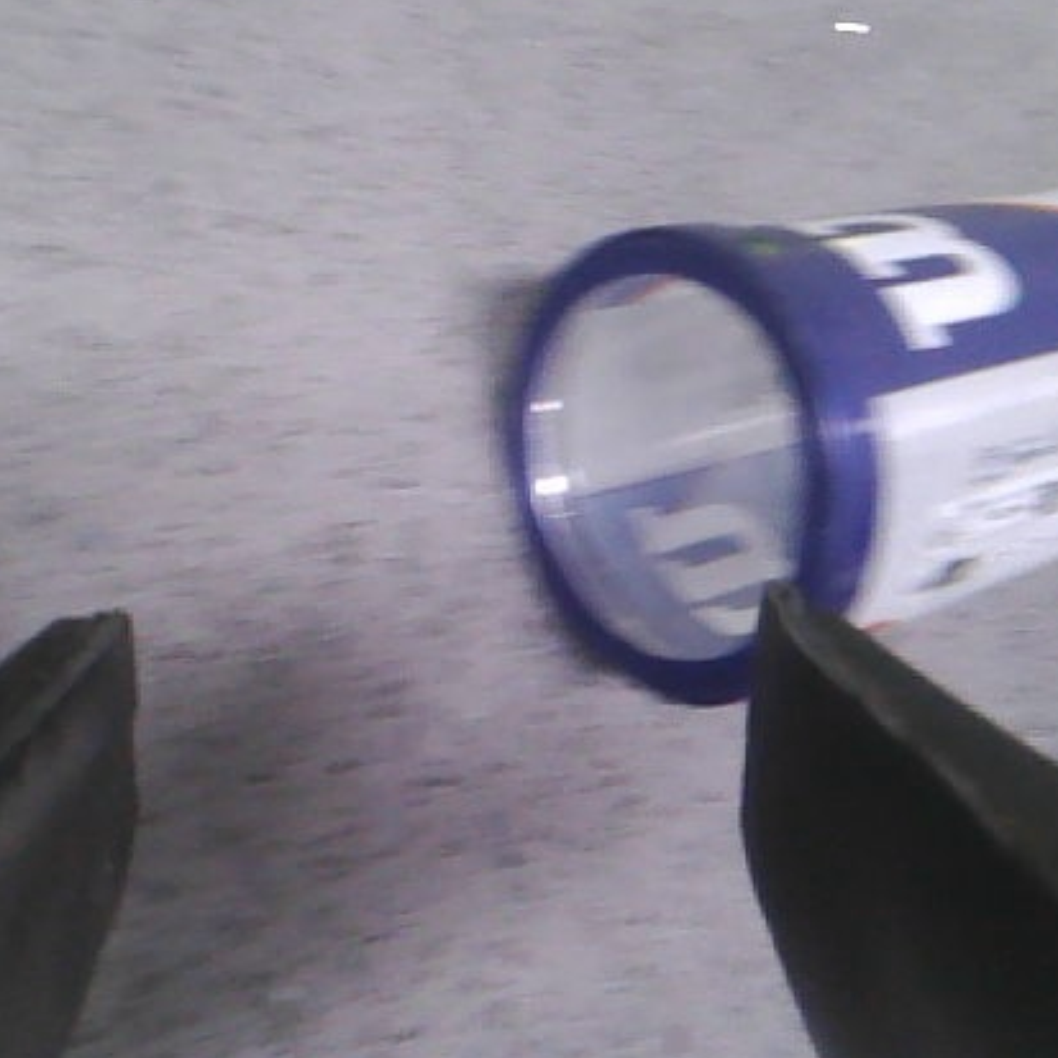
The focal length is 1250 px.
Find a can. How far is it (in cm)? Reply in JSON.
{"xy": [887, 408], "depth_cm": 18.5}
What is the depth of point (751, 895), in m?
0.236
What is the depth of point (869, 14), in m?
0.354
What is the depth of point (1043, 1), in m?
0.405
